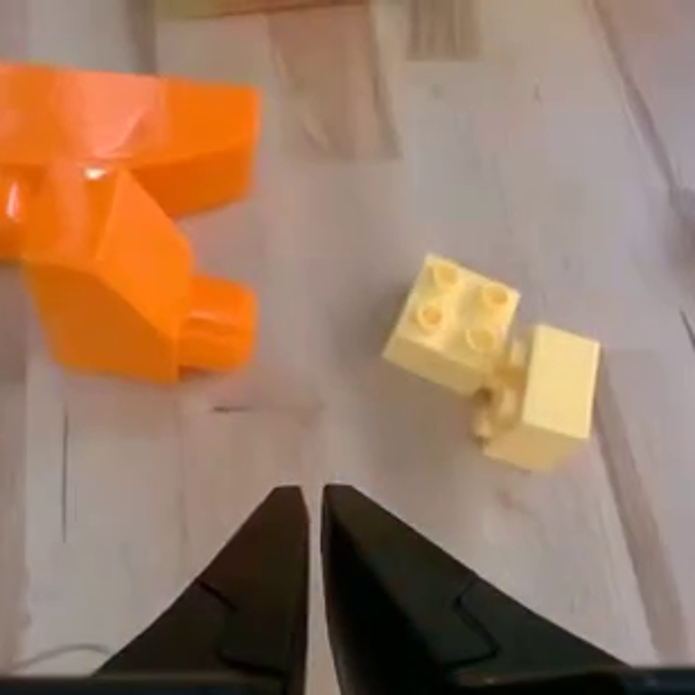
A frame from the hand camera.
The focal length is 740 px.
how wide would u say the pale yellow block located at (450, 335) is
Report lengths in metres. 0.031 metres
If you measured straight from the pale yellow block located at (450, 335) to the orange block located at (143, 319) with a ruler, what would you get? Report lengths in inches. 3.6 inches
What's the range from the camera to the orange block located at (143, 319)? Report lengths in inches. 7.5 inches
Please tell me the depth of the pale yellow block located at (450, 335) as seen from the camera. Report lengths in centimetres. 22.0 centimetres
